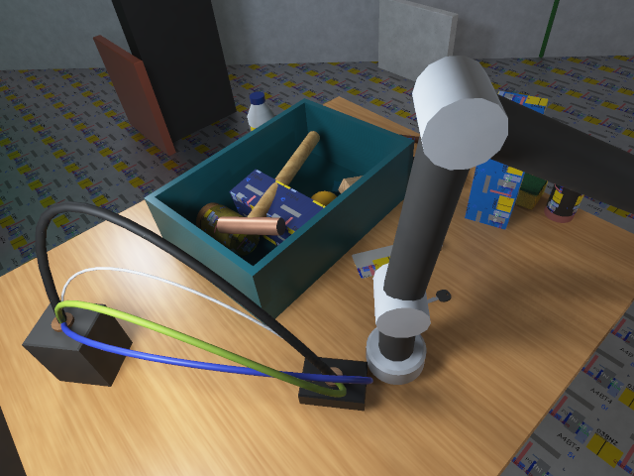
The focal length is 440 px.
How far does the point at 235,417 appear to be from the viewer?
57.4 cm

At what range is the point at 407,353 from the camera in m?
0.564

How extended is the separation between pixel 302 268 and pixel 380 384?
0.654 ft

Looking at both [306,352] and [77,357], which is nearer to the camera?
[306,352]

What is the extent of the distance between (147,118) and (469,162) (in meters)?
2.391

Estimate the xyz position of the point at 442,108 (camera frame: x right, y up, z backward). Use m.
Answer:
(0.085, 0.088, -0.303)

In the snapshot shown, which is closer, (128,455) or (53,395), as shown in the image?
(128,455)

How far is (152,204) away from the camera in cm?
70.3

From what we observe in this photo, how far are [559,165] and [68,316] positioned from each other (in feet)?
1.910

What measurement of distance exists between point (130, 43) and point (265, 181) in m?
1.904

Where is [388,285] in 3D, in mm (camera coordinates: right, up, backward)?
(78, -51, -480)

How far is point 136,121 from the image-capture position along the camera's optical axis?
2.612 m

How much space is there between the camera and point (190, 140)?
8.449 feet

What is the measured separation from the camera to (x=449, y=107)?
30.2 cm

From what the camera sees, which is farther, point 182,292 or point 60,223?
point 60,223

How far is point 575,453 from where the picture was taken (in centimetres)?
127.0

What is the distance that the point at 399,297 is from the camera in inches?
18.76
